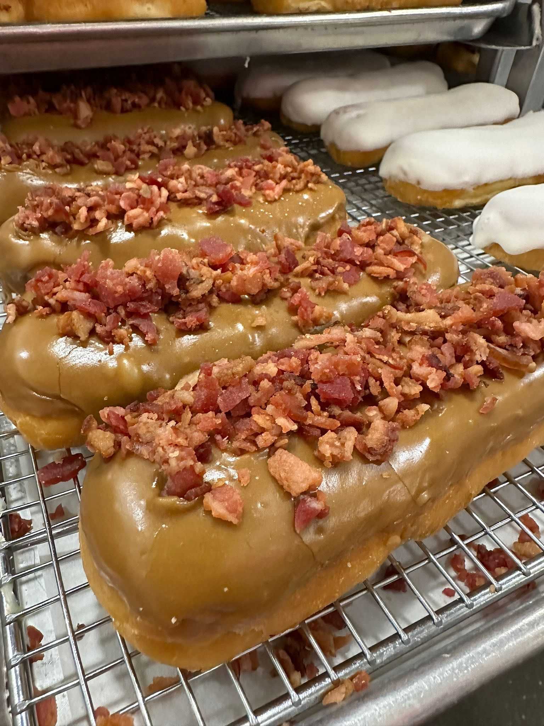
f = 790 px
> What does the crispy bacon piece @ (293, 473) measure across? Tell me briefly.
The crispy bacon piece @ (293, 473): about 0.3 inches.
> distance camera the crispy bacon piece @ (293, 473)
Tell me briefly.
Looks like 7.8 inches.
